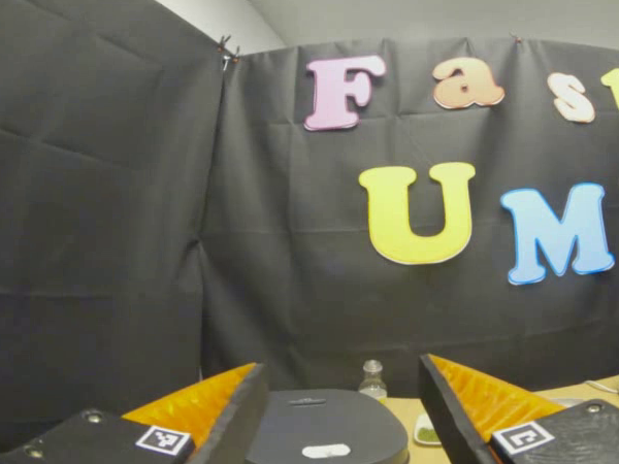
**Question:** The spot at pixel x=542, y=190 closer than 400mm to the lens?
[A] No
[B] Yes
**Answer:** A

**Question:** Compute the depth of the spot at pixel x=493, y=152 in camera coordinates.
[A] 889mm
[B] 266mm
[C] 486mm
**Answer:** A

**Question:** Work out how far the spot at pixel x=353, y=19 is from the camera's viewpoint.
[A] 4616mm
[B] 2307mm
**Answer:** B

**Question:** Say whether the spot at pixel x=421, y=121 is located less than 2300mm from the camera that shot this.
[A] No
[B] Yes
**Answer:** B

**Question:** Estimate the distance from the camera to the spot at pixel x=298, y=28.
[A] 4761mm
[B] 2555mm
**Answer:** B

